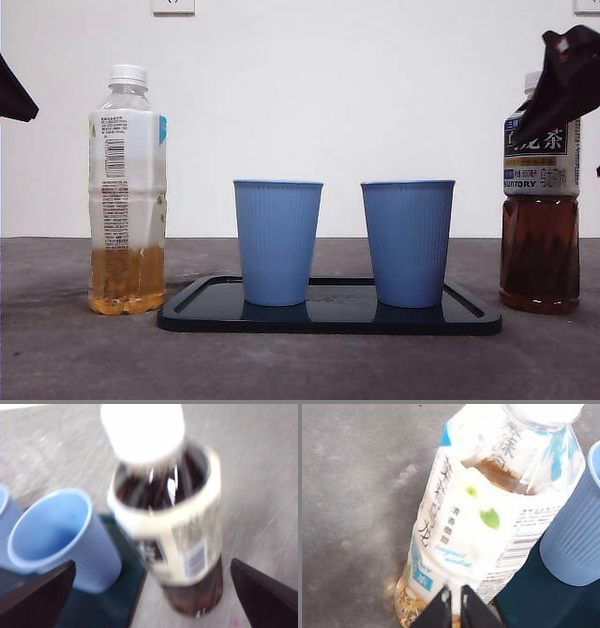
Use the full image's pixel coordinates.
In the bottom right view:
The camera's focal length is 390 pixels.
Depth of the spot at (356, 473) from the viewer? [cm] 35.3
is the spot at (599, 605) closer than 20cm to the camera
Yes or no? no
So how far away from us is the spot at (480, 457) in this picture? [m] 0.155
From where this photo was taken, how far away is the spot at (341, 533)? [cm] 31.3
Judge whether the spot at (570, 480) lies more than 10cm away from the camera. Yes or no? yes
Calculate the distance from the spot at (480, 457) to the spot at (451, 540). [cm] 4.6
